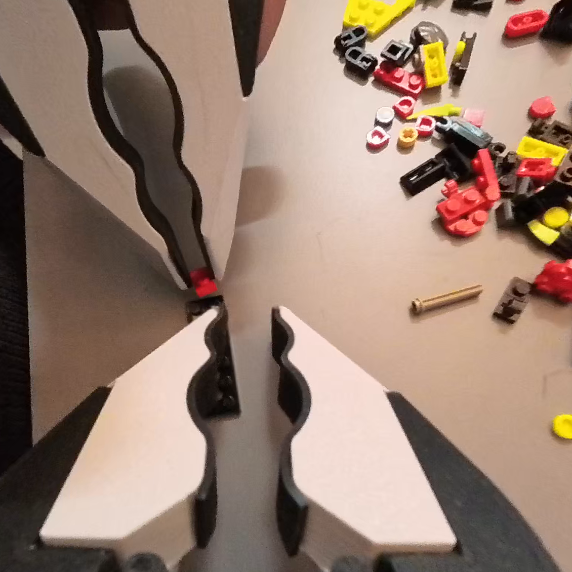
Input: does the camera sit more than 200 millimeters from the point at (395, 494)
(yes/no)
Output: No.
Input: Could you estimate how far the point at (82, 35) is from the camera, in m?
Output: 0.111
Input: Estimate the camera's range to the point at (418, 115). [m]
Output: 0.192
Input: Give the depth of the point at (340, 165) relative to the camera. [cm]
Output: 18.9
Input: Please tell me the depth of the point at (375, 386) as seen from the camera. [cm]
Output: 9.5
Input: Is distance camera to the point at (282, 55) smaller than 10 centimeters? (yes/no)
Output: No.
